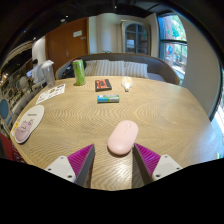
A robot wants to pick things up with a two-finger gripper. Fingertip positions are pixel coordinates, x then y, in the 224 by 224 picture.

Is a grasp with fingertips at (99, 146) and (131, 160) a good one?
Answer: No

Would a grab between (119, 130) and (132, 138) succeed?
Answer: No

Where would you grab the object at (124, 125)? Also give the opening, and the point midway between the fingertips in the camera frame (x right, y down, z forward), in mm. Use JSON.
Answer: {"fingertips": [[109, 132], [138, 143]], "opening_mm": 81, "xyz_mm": [29, 67, 214]}

